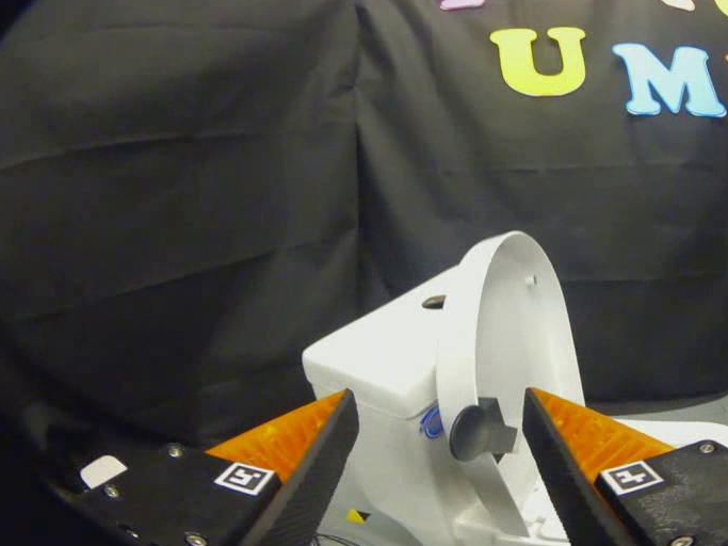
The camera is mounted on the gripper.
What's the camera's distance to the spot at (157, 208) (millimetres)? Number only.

718

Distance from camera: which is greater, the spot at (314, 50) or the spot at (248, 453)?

spot at (314, 50)

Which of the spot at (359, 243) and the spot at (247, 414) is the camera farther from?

spot at (359, 243)

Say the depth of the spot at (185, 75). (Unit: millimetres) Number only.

690

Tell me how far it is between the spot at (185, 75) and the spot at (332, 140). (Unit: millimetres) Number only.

534

